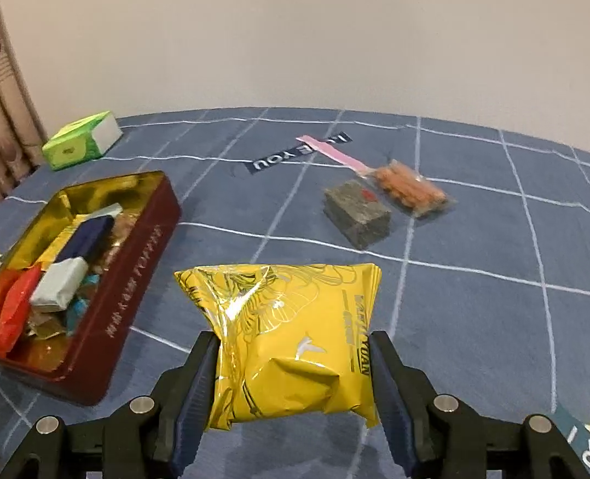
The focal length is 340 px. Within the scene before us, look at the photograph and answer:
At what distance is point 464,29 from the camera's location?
349mm

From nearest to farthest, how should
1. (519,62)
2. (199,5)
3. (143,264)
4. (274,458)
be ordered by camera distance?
(274,458)
(143,264)
(519,62)
(199,5)

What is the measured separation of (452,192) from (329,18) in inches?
12.11

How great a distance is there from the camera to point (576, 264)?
22.7cm

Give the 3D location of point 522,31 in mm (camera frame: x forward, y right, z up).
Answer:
(310, 303, 283)

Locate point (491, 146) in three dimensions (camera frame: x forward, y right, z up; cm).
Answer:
(38.1, 26.0, 12.6)

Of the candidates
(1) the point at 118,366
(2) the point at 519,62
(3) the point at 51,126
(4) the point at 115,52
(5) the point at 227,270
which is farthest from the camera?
(3) the point at 51,126

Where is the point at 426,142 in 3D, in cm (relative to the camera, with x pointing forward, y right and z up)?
(39.5, 16.7, 12.4)

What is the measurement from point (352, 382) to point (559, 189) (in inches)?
14.69

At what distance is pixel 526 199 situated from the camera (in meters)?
0.297

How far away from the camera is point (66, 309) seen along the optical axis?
0.237 meters

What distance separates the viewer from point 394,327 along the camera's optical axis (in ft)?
0.722

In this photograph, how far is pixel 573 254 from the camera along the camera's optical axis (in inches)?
9.30

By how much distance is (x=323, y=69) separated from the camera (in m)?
0.468

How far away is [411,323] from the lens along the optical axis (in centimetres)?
21.9

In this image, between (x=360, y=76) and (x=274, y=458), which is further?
(x=360, y=76)

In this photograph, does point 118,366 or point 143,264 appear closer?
point 118,366

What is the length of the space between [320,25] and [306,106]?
0.139m

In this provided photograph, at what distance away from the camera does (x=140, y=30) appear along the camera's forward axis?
0.512m

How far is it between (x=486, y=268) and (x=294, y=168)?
23.5cm

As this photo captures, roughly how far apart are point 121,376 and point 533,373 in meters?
0.294

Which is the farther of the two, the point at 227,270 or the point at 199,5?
the point at 199,5

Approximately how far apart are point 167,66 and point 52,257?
1.437 ft
